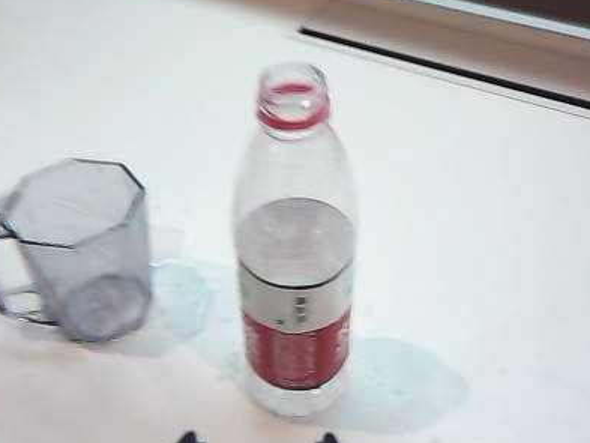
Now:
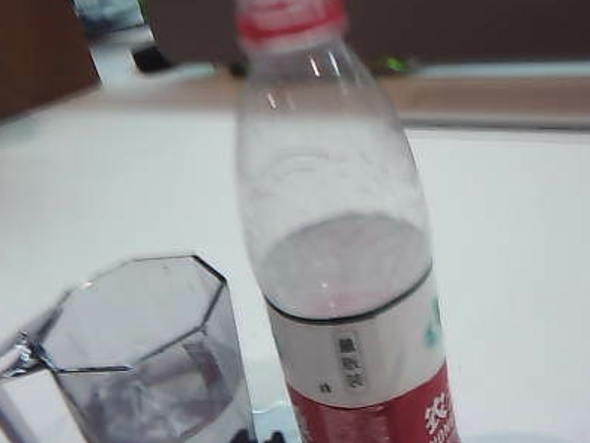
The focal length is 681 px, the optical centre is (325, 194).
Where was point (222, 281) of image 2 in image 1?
[142, 189]
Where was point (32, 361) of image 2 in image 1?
[2, 230]
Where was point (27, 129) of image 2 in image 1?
out of view
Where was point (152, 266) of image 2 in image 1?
[89, 168]
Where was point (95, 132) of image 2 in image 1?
out of view
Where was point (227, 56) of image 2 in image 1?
out of view
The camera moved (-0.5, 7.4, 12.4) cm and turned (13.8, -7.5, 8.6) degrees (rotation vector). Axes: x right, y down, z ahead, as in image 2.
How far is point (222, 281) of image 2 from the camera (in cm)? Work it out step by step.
Match in image 1: (142, 189)
Lens distortion: small
Without the rotation = (142, 189) rotated by (-13.8, 7.5, -8.6) degrees = (244, 375)
Shift in y = 375 − 281 = 94 px
Pixels from centre = 375 − 194 = 181 px
Depth = (focal length × move down − pixels from centre × move ahead) / shift = (681 × 7.4 − 181 × 12.4) / 94 = (5039.4 − 2244.4) / 94 = 2795 / 94 = 29.7 cm
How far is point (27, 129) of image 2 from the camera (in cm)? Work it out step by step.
Match in image 1: out of view, so can't triangulate
Estimated depth ≈ 90.4 cm
